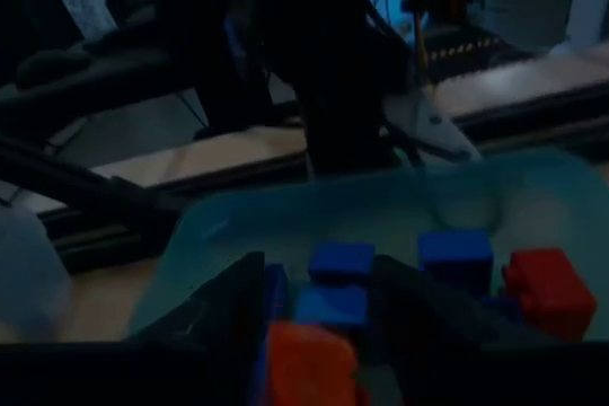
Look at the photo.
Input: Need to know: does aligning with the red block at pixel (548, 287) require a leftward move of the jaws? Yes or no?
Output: No
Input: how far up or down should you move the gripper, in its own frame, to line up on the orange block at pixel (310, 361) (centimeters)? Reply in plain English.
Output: Shift 4.1 centimeters down.
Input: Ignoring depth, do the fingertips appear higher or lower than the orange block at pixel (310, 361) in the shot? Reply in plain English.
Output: The fingertips are higher in the shot.
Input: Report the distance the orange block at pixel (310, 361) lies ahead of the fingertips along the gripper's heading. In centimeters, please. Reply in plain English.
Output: Something like 0.6 centimeters.
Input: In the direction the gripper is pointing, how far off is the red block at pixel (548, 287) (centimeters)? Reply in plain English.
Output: 2.8 centimeters or so.
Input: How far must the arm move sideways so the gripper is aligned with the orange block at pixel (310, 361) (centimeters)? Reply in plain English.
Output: That's 0.2 centimeters left.
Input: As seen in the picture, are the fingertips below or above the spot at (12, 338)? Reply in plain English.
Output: The fingertips appear above the spot at (12, 338) in the picture.
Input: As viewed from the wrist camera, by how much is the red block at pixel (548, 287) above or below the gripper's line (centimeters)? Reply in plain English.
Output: Moving 2.5 centimeters down aligns it.
